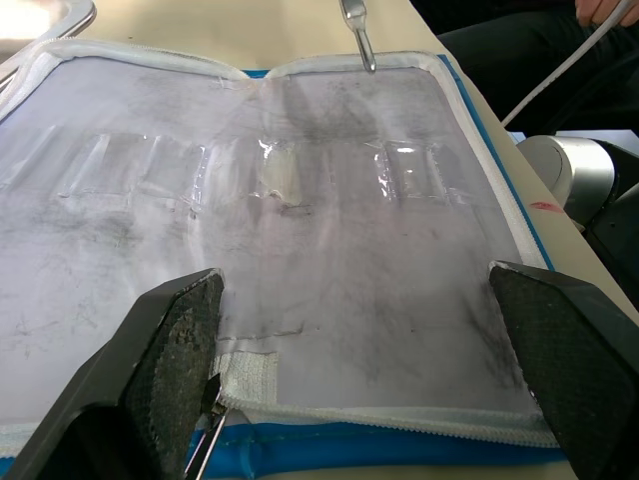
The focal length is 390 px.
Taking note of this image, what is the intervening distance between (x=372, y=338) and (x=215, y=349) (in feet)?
0.119

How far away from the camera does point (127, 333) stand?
0.214 ft

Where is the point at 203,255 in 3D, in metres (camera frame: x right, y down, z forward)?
(-0.032, 0.004, 0.108)

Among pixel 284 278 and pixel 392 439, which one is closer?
pixel 392 439

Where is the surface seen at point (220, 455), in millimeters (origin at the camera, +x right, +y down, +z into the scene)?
(-20, 42, 77)

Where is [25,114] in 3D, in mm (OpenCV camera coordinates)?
(-107, -45, 142)

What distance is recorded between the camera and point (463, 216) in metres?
0.114

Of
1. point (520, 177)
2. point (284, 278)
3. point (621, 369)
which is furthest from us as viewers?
point (520, 177)

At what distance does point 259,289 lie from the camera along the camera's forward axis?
4.02 inches

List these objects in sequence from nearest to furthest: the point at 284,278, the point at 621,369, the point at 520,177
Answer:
the point at 621,369, the point at 284,278, the point at 520,177

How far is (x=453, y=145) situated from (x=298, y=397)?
95mm

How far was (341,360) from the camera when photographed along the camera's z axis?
90 mm

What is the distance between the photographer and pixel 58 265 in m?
0.101

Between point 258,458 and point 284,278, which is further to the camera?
point 284,278

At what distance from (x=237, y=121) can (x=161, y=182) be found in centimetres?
4.0

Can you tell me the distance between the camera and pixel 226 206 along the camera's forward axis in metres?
0.119

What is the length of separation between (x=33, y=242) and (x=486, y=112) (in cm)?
15.7

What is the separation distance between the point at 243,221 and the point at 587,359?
3.43 inches

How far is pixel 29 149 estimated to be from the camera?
0.129 meters

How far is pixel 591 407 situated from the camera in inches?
2.53

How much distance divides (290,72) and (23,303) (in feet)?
0.399

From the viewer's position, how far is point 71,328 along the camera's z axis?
91mm
